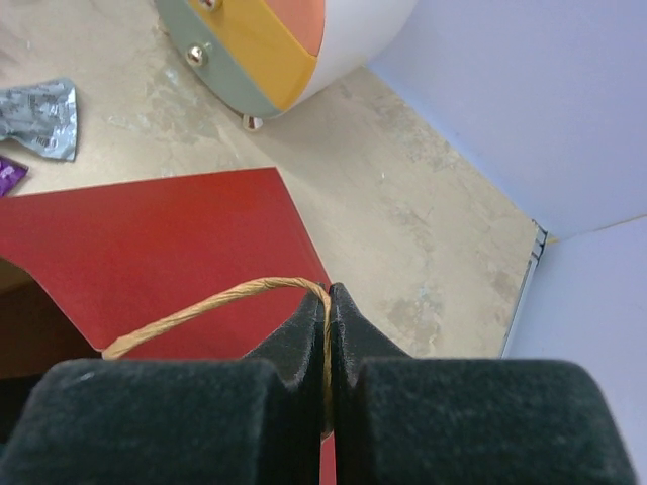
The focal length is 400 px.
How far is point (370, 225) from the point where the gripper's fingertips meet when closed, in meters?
0.388

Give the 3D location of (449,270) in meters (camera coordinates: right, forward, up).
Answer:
(0.171, 0.571, -0.032)

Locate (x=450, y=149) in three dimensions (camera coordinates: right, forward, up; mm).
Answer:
(195, 643, 161)

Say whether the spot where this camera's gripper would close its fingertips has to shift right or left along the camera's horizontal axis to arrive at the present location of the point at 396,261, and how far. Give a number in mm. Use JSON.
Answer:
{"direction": "right", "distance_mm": 90}

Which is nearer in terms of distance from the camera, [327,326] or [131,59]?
[327,326]

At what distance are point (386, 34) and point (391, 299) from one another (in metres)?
0.310

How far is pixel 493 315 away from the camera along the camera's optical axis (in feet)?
1.916

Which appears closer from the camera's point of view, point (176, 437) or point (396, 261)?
point (176, 437)

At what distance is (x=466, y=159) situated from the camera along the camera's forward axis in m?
0.654

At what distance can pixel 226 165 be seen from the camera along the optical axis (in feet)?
1.525

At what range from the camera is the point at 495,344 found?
22.49 inches

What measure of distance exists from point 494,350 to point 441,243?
0.172 meters

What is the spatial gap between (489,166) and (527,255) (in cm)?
16.0

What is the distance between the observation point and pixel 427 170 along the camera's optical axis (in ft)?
1.993

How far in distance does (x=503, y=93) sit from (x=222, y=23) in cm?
39.2

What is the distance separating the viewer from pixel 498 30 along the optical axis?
496mm

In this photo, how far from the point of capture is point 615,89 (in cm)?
48.3

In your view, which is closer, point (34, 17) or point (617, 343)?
point (34, 17)

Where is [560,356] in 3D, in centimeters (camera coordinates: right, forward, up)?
(31.8, 54.2, -15.0)

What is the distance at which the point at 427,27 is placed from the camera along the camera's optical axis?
0.539 metres

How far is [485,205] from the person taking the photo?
25.33 inches

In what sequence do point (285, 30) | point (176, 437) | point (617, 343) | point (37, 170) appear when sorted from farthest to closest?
point (617, 343) → point (37, 170) → point (285, 30) → point (176, 437)

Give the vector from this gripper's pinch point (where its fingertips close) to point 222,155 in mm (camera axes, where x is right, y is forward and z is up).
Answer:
(-125, 316, 125)

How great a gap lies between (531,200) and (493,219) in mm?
89

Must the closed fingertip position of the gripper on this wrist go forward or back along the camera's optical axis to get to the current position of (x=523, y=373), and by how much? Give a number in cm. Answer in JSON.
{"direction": "back", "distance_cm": 11.6}

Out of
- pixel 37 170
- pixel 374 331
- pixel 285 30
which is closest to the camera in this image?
pixel 374 331

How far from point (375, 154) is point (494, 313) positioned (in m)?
0.294
